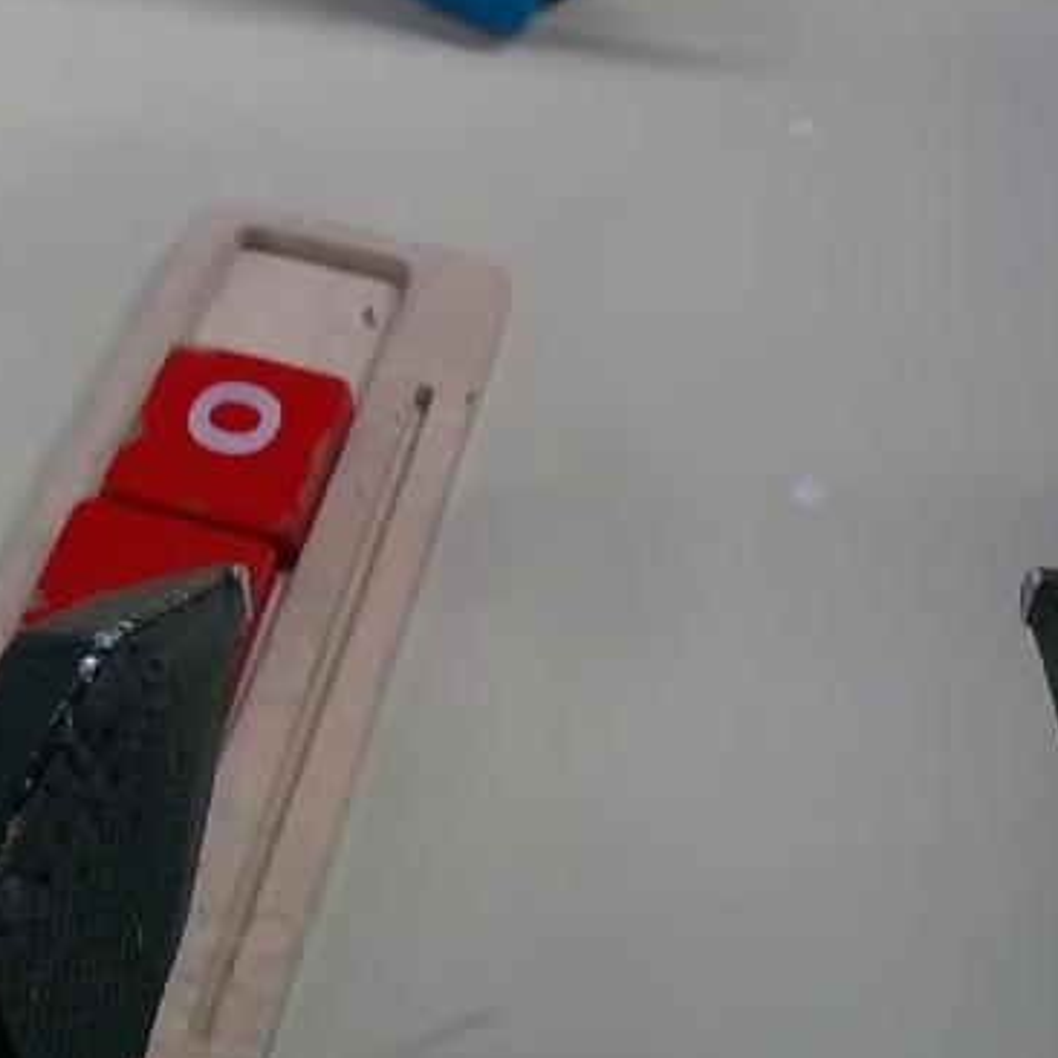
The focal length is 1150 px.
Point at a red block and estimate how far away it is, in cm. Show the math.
Position in the image: (235, 446)
Opposite edges: (144, 408), (328, 475)
Span in pixels = sqrt((328 - 144)^2 + (475 - 408)^2) = 196 px
Physical span ≈ 3.1 cm
Distance = focal length * physical span / span in pixels = 1150 * 3.1 / 196 = 18.2 cm
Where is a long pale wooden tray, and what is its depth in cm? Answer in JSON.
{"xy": [403, 319], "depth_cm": 20.1}
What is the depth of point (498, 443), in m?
0.192
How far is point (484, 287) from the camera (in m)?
0.206
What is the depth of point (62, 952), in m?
0.066
